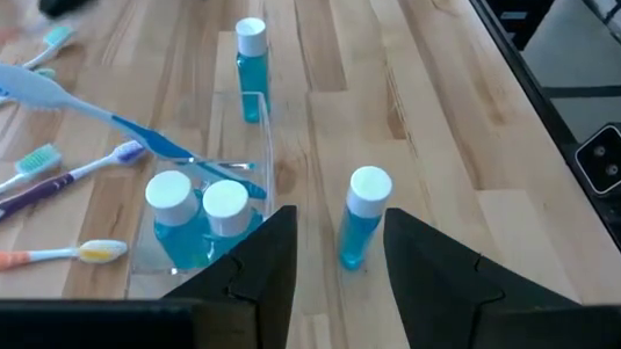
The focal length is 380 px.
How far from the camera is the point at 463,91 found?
0.45 m

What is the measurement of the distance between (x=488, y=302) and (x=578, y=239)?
1.148ft

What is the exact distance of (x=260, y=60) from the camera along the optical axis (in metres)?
0.34

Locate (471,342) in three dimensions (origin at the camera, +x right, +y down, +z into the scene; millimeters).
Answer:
(26, 27, 62)

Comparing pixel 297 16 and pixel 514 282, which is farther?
pixel 297 16

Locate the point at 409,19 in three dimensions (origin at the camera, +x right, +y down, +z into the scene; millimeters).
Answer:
(141, -223, 532)

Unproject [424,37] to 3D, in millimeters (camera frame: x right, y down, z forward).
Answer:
(154, -186, 507)

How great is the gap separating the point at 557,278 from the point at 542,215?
0.198ft

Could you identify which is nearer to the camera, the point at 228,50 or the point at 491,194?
the point at 491,194

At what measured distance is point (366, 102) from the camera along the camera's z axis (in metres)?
0.43

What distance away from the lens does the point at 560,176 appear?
1.225ft

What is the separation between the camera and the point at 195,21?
19.71 inches

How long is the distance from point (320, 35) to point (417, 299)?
466mm

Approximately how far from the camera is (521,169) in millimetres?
378

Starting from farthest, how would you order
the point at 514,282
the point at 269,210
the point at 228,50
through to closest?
the point at 228,50
the point at 269,210
the point at 514,282

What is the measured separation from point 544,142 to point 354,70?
225 millimetres

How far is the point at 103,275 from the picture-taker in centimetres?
31.1

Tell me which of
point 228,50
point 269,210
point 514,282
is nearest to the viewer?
point 514,282

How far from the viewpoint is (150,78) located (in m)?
0.43

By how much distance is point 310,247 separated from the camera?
0.32m

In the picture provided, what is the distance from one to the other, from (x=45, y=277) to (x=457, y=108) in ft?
1.43

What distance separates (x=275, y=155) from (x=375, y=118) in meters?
0.12

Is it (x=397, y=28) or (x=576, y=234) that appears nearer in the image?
(x=576, y=234)
